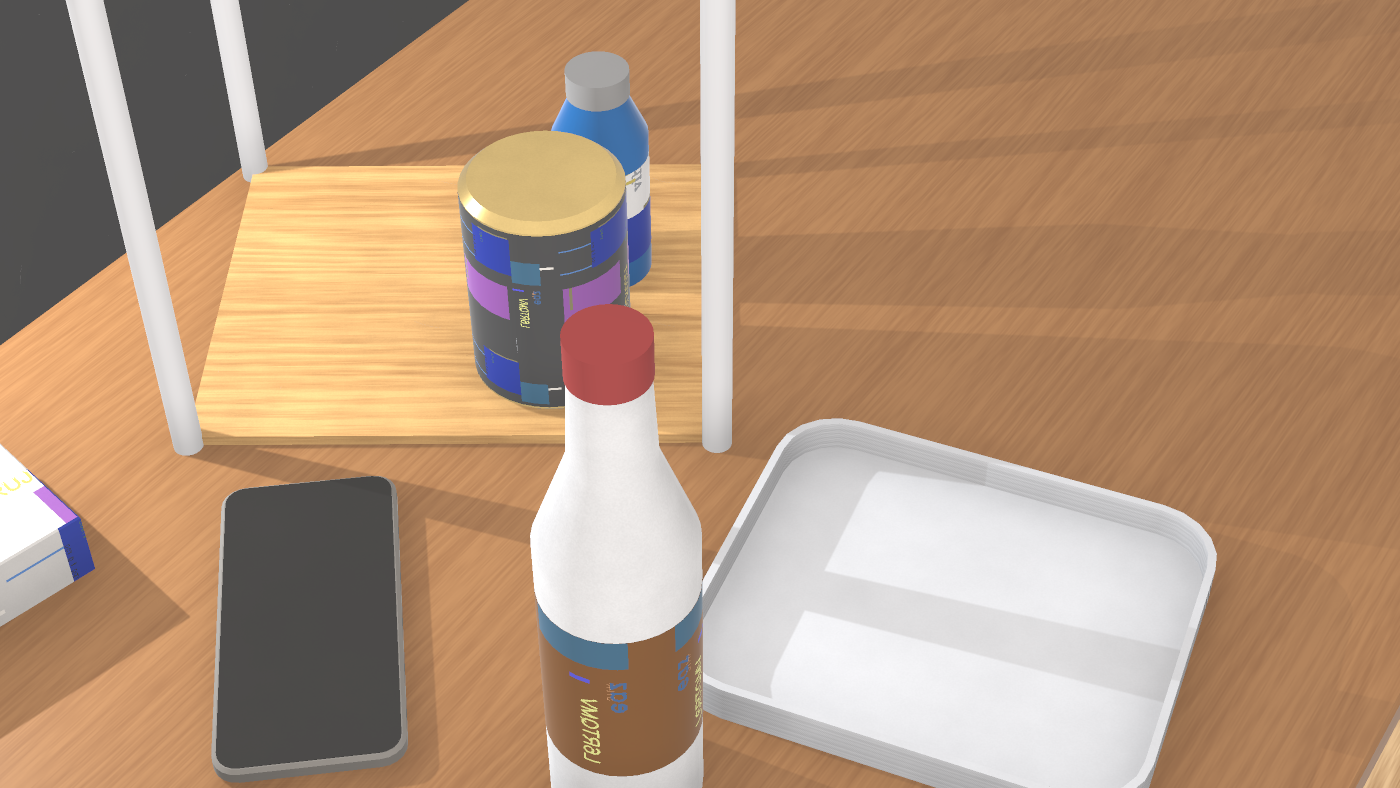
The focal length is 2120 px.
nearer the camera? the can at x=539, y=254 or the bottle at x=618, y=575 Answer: The bottle.
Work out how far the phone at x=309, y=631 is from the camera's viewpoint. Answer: 88.0 centimeters.
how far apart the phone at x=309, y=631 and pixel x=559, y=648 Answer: 17.3 centimeters.
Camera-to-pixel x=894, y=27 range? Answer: 122.4 centimeters.
